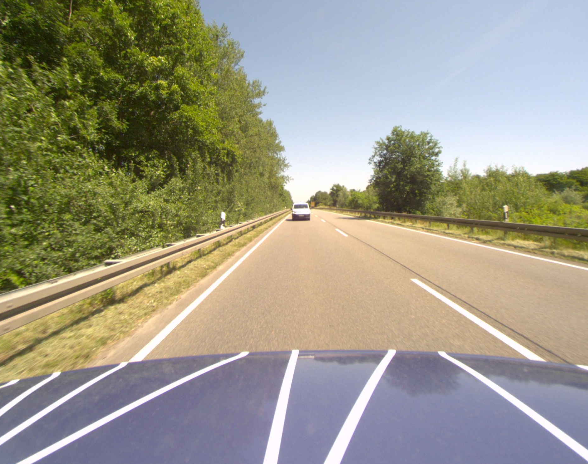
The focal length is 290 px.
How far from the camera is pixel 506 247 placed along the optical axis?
9.36m

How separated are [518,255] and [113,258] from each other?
1232 centimetres

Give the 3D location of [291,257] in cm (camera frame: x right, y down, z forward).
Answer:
(-7, 79, 913)

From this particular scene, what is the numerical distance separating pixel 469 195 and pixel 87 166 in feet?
129

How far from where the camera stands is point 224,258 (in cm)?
890

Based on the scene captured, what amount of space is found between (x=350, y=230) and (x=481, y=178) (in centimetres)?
3017

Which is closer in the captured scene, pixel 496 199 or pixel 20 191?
pixel 20 191

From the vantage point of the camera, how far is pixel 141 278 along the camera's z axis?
186 inches

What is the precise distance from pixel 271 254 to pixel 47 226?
5.92m

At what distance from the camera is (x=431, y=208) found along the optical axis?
83.4ft

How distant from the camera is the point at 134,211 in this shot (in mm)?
8637

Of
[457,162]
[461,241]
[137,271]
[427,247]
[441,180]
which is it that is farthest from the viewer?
[457,162]

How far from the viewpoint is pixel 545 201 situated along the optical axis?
27880 mm

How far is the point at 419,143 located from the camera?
25.6 meters

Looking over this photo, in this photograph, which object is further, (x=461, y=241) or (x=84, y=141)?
(x=461, y=241)

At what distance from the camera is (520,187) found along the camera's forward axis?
30.0 m

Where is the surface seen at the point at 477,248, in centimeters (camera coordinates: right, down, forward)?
(627, 55, 977)

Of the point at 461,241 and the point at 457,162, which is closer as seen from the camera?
the point at 461,241

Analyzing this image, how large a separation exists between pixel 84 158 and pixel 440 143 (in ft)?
87.6

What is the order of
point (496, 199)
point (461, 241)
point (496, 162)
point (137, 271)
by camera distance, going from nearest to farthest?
point (137, 271)
point (461, 241)
point (496, 199)
point (496, 162)

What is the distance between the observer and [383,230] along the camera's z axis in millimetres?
16728

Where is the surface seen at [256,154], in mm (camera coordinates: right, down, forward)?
(-3421, -7211, 26065)

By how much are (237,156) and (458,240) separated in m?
14.6
